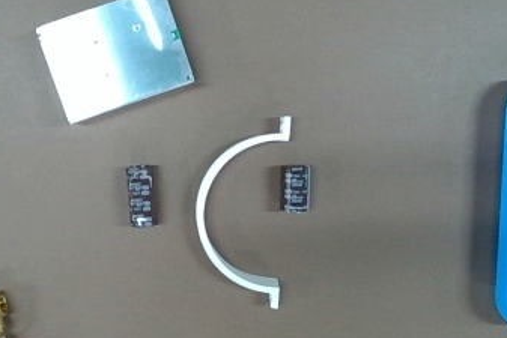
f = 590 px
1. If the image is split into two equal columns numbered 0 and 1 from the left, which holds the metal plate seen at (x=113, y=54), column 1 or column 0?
column 0
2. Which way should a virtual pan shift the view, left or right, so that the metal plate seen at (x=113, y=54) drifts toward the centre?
left
